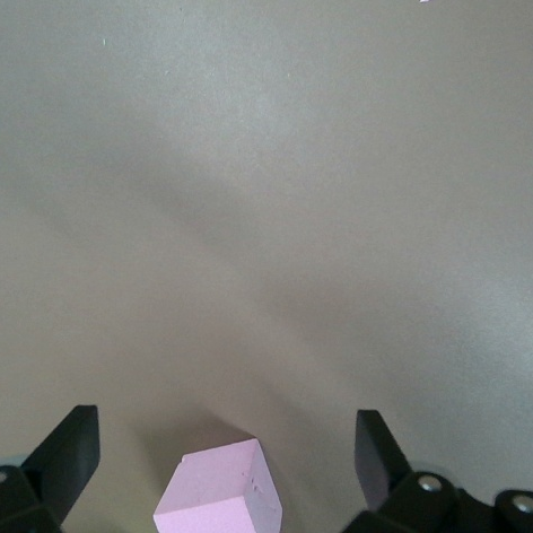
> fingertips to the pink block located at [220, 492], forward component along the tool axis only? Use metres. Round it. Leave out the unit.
0.10
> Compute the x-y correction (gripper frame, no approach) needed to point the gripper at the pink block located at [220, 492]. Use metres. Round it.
0.01 left, 0.09 down
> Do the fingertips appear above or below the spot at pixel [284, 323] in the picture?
below
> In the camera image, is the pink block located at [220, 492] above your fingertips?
no
